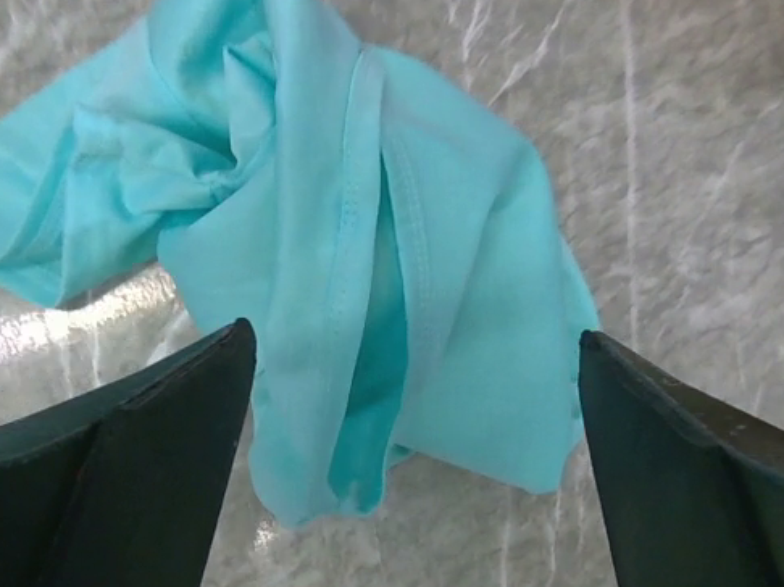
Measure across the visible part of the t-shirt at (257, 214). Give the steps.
Physical size ≈ 29.4 cm
Endpoints: (77, 66), (563, 465)
Size in the image = √((563 − 77)² + (465 − 66)²) = 629 px
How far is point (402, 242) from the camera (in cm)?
23.8
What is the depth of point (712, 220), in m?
0.39
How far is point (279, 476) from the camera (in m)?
0.24
